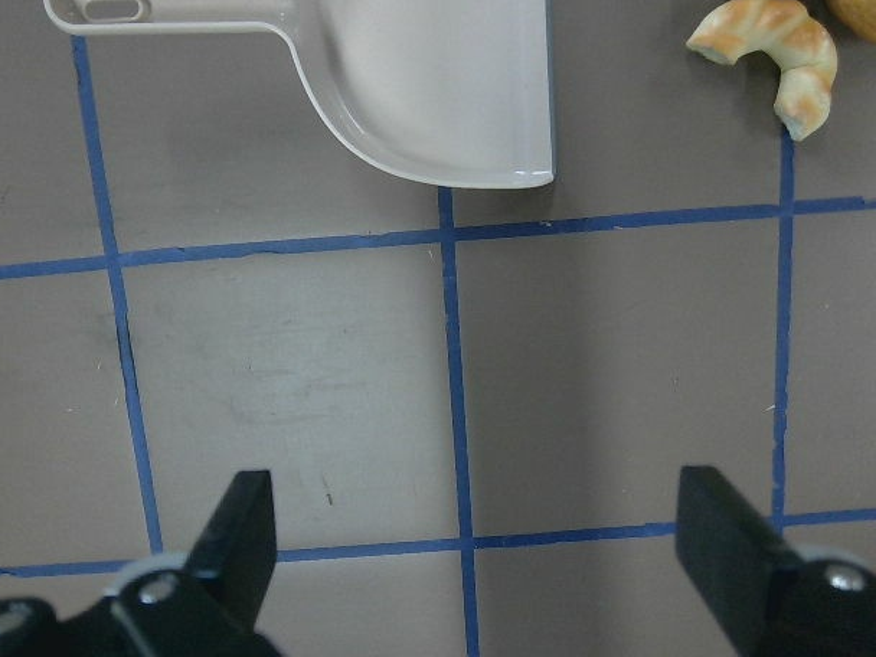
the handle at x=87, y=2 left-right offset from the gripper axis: 20.1 centimeters left.
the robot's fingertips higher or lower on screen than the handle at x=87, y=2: Lower.
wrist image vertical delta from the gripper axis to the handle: 15.9 centimeters up.
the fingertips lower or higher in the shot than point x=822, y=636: Higher.
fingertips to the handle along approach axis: 23.6 centimeters.
